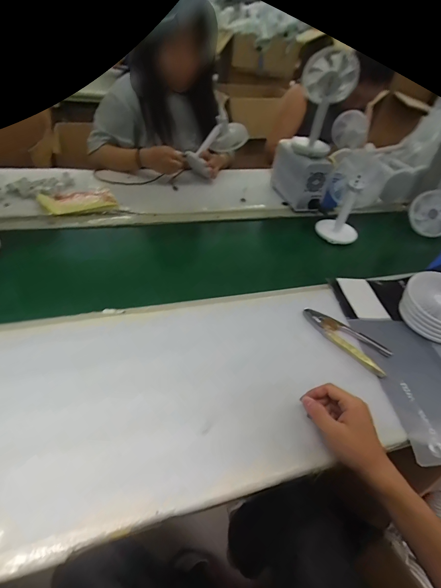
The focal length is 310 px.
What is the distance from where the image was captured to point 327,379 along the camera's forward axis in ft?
1.715

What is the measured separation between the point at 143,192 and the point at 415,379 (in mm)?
900

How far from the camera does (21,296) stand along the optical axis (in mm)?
832

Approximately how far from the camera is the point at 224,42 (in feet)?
7.435

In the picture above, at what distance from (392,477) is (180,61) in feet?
3.809

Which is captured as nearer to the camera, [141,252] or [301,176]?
[141,252]

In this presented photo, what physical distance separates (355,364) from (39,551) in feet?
1.598

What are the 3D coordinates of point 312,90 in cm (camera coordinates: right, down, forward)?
(25.2, -55.7, 86.1)

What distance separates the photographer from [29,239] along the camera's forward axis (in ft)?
2.587

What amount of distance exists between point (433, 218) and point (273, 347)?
0.736 metres

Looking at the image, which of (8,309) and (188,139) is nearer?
(8,309)

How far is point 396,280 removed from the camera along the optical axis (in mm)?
744

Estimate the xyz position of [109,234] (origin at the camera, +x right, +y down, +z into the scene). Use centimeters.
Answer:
(-29.2, -15.6, 82.4)

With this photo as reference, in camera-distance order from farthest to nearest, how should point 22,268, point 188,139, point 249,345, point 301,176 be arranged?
point 188,139
point 301,176
point 22,268
point 249,345

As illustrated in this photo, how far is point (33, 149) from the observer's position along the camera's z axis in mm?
1391

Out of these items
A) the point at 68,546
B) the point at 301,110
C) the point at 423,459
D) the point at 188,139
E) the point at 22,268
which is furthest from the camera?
the point at 301,110

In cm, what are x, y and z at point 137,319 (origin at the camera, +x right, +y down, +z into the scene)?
(-14.2, 4.5, 53.9)

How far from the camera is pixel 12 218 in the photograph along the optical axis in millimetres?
779

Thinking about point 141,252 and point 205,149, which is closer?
point 141,252

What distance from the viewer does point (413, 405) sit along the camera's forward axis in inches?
19.17

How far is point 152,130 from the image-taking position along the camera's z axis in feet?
3.498

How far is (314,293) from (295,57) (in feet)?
6.390

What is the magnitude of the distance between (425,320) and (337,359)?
0.640ft
